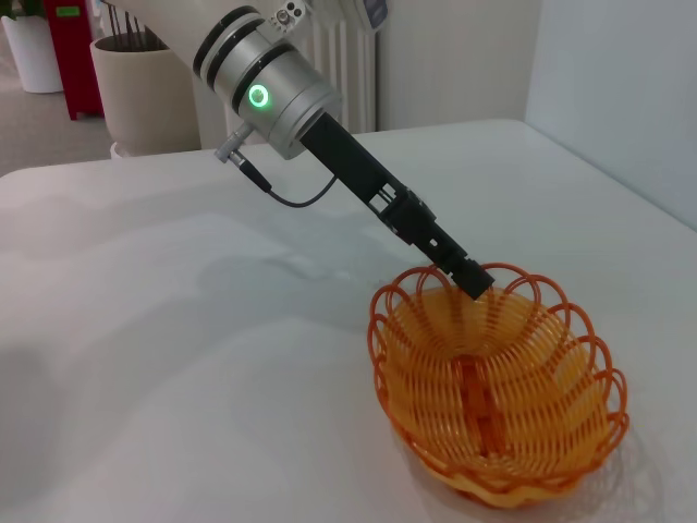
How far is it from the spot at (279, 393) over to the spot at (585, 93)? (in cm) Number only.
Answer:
47.8
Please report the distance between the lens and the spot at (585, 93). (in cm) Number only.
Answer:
67.9
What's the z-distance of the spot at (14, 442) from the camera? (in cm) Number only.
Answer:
35.3
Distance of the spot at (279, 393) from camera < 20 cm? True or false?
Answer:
false
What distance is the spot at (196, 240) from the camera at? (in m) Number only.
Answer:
0.545
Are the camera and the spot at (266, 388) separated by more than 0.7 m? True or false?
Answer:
false
